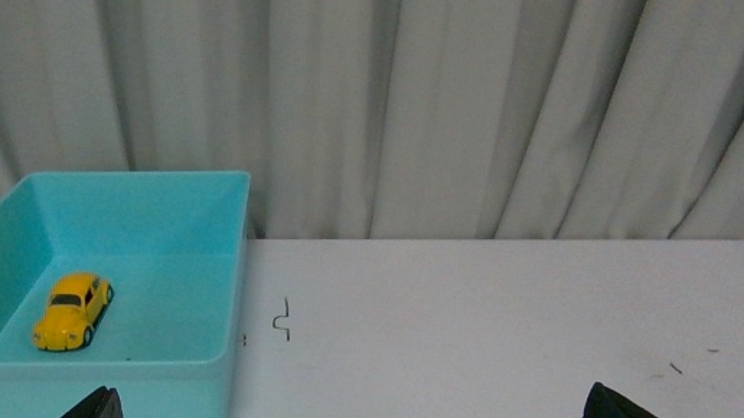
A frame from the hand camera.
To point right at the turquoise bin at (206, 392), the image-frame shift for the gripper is down.
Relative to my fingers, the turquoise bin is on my left.
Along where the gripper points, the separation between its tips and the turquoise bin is 19.3 cm.
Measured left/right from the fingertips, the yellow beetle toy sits 20.0 cm to the left.
